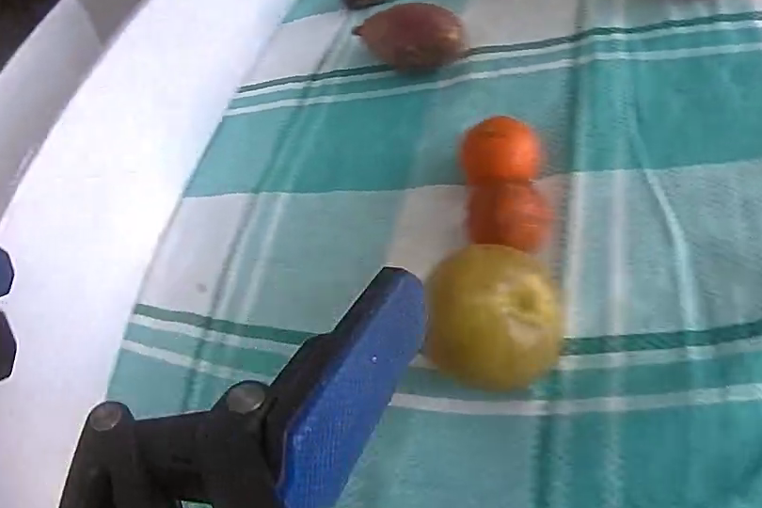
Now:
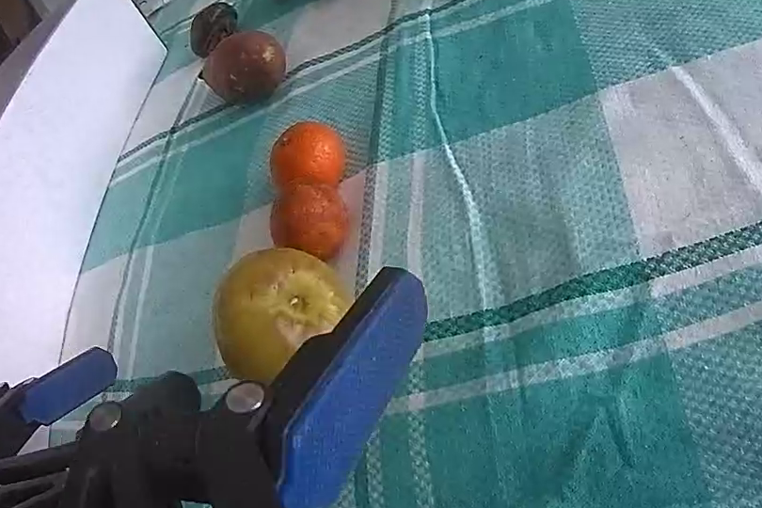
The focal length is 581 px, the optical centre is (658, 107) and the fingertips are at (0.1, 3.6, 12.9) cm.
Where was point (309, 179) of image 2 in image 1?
[516, 177]
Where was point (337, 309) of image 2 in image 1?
[554, 313]
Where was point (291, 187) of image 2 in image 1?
[495, 182]
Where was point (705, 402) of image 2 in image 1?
out of view
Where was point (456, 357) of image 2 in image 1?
[658, 369]
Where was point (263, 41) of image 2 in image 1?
[448, 20]
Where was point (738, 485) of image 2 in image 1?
out of view
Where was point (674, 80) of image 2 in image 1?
out of view
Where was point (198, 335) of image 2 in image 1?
[338, 298]
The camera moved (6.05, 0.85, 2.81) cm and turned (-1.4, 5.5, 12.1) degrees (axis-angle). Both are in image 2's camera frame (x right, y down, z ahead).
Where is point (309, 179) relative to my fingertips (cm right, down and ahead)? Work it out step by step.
Same point in image 1: (516, 177)
Lens distortion: too large to triangulate
Depth: about 18.7 cm
Right of the camera: about -13.0 cm
Down from the camera: about 2.7 cm
From the fingertips = (right, down, depth) - fingertips = (-13.0, 2.7, 18.7) - (0.1, 3.6, 12.9) = (-13.1, -0.9, 5.8) cm
Between the fingers? no
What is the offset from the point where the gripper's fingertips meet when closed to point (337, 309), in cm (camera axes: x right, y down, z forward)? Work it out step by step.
Same point in image 1: (554, 313)
Lens distortion: too large to triangulate
Depth: about 14.6 cm
Right of the camera: about -9.6 cm
Down from the camera: about 6.0 cm
From the fingertips = (right, down, depth) - fingertips = (-9.6, 6.0, 14.6) - (0.1, 3.6, 12.9) = (-9.7, 2.4, 1.7) cm
Between the fingers? no
